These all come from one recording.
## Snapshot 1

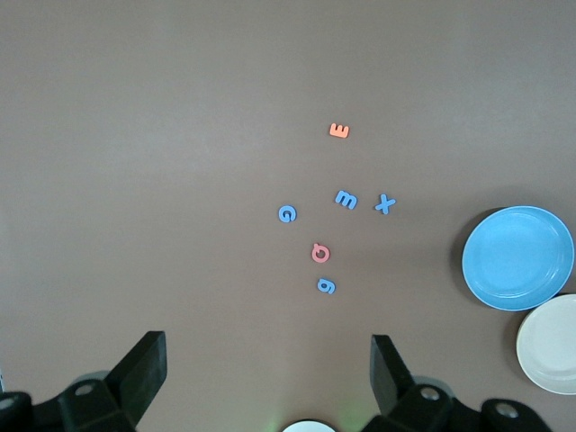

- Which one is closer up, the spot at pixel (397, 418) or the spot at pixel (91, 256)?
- the spot at pixel (397, 418)
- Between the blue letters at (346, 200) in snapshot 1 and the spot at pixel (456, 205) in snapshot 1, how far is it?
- 20.6cm
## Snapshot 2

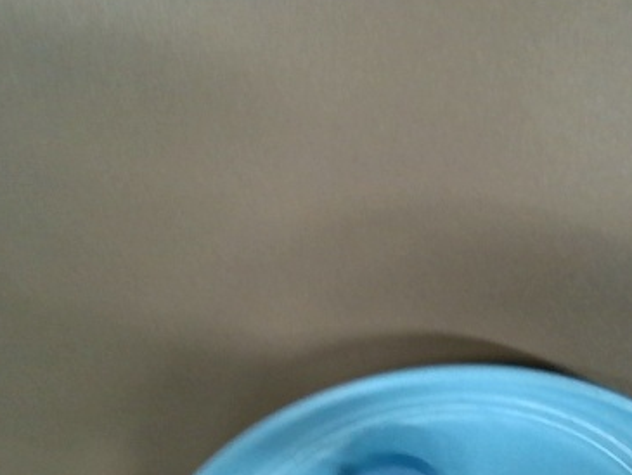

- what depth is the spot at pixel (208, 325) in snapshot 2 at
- 19.8cm
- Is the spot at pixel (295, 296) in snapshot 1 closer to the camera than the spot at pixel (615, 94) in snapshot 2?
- no
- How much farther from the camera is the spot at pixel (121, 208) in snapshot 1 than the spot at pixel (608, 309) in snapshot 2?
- 49.5cm
